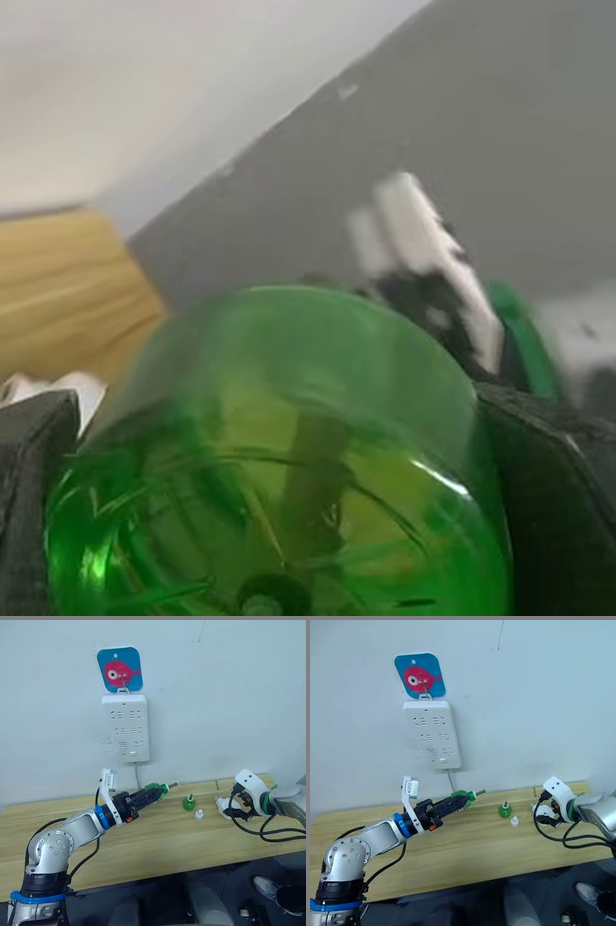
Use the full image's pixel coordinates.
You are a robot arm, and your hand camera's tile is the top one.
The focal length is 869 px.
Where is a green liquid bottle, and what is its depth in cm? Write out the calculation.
Position in the image: (282, 525)
Edges: (46, 527), (505, 527)
Apparent size = 505 - 46 = 459 px
True size ≈ 4.1 cm
Depth = focal length × true size / apparent size = 869 × 4.1 / 459 = 7.8 cm
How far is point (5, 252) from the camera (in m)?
0.487
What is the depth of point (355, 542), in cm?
7.6
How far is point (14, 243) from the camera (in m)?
0.498
